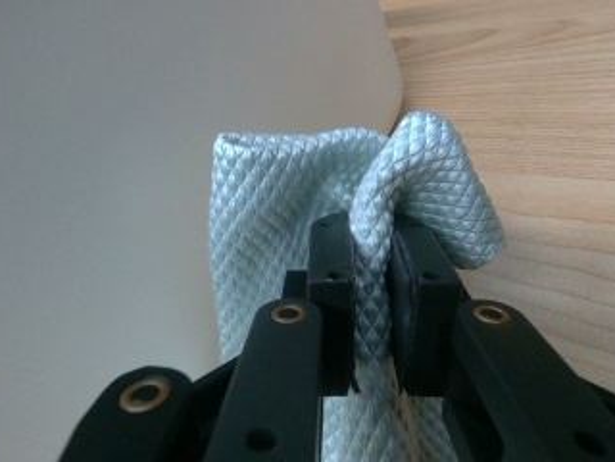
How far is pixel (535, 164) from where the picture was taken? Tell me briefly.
The camera is 16.8 centimetres from pixel (535, 164).
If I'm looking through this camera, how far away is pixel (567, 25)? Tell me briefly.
Roughly 19.8 centimetres.
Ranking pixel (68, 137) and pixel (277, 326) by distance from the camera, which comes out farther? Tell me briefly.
My answer is pixel (68, 137).
